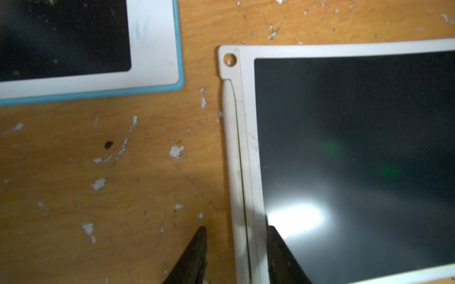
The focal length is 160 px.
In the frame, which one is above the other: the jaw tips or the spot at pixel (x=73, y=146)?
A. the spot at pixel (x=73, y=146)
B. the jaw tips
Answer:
A.
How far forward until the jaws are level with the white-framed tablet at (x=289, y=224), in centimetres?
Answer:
0.5 centimetres.
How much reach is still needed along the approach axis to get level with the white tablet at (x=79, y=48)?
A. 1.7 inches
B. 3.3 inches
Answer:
A.
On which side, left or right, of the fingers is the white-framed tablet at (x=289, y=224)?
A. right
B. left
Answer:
A.
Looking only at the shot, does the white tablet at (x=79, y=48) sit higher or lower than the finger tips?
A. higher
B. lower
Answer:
A.
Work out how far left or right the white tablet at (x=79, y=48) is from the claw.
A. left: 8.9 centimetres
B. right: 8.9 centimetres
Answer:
A.
